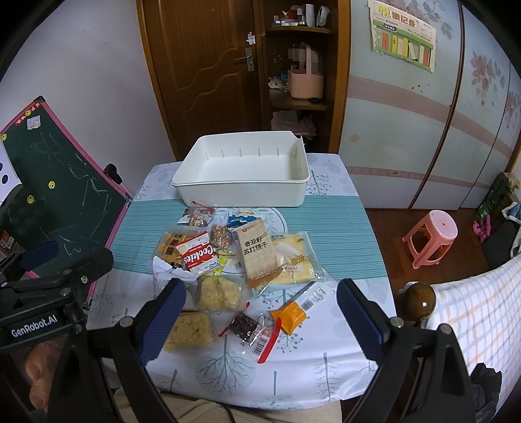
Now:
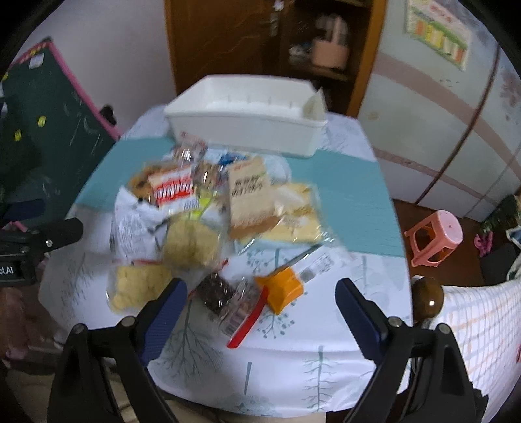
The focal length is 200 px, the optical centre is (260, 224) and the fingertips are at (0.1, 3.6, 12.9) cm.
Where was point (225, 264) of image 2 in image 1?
[248, 305]
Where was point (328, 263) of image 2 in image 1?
[322, 294]
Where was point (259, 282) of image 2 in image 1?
[273, 315]
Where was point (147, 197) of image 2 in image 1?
[178, 262]
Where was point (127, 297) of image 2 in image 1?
[177, 339]
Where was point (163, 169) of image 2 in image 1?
[185, 236]
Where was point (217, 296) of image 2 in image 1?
[245, 329]
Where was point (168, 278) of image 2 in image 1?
[207, 321]
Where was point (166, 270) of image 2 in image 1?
[204, 315]
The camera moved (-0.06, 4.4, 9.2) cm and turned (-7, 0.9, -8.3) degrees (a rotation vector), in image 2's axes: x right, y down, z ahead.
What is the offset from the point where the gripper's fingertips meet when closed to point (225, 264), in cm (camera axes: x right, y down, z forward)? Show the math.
Same point in image 1: (248, 305)
Lens distortion: too large to triangulate
Depth ≈ 24.0 cm
Right of the camera ≈ -4.3 cm
Down from the camera ≈ 5.0 cm
From the fingertips = (right, down, depth) − fingertips = (-4.3, 5.0, 24.0) − (0.1, 3.6, 12.9) = (-4.4, 1.4, 11.1) cm
Between the fingers? no
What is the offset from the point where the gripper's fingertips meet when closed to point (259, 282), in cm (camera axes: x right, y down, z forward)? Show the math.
Same point in image 1: (273, 315)
Lens distortion: small
Without the rotation = (273, 315) rotated by (7, -0.9, 8.3) degrees = (258, 288)
Shift in y = 288 − 282 = 6 px, too small to triangulate
Depth ≈ 23.6 cm
Right of the camera ≈ -0.2 cm
Down from the camera ≈ 7.1 cm
From the fingertips = (right, down, depth) − fingertips = (-0.2, 7.1, 23.6) − (0.1, 3.6, 12.9) = (-0.3, 3.5, 10.7) cm
Between the fingers? no
